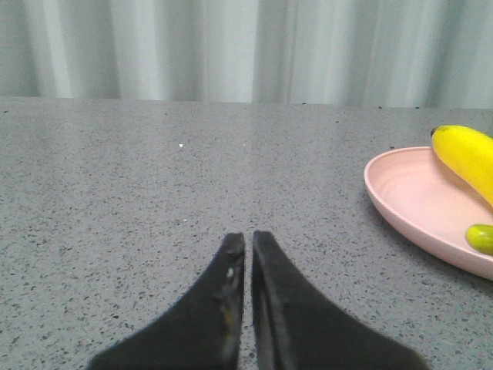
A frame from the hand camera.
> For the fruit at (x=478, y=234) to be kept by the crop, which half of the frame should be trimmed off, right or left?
left
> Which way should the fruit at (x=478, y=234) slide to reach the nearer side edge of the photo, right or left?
right
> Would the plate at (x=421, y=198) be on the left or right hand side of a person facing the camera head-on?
left
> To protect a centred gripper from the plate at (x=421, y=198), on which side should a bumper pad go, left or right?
right
